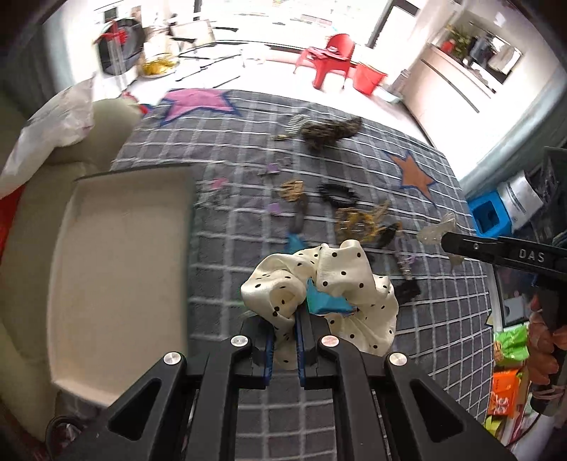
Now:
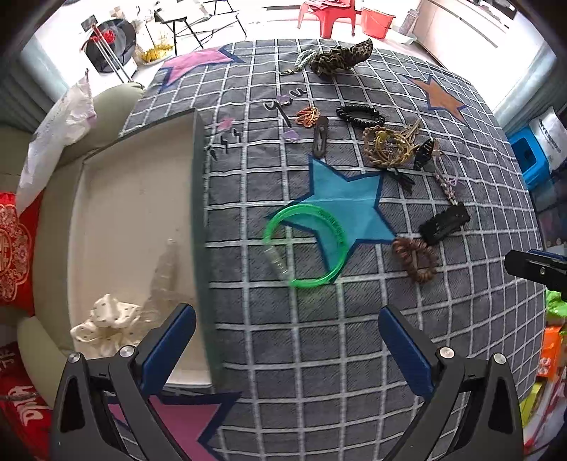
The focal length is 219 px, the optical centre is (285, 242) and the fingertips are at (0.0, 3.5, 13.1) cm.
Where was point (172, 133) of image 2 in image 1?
[165, 181]
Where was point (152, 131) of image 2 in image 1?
[146, 173]
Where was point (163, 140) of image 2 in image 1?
[156, 186]
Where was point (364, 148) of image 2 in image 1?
[336, 227]
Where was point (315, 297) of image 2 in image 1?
[281, 352]
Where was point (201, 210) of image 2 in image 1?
[188, 268]
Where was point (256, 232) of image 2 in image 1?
[235, 295]
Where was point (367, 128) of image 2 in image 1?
[341, 208]
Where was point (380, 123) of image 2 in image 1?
[354, 204]
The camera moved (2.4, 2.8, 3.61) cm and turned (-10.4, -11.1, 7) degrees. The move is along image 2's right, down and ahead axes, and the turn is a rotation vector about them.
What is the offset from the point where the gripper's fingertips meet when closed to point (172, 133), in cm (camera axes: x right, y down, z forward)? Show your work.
Same point in image 1: (165, 181)
Lens distortion: too large to triangulate
Estimated depth ≈ 22.9 cm
Right of the camera ≈ -14.5 cm
Down from the camera ≈ -13.9 cm
Offset = (right, down, depth) - fingertips = (-14.5, -13.9, 22.9) - (0.0, 3.5, 13.1) = (-14.5, -17.4, 9.8) cm
Between the fingers? no
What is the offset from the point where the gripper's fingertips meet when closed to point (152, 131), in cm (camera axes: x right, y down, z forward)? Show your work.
Same point in image 1: (146, 173)
Lens distortion: too large to triangulate
Estimated depth ≈ 21.9 cm
Right of the camera ≈ -17.3 cm
Down from the camera ≈ -14.5 cm
Offset = (right, down, depth) - fingertips = (-17.3, -14.5, 21.9) - (0.0, 3.5, 13.1) = (-17.3, -18.0, 8.8) cm
Between the fingers? no
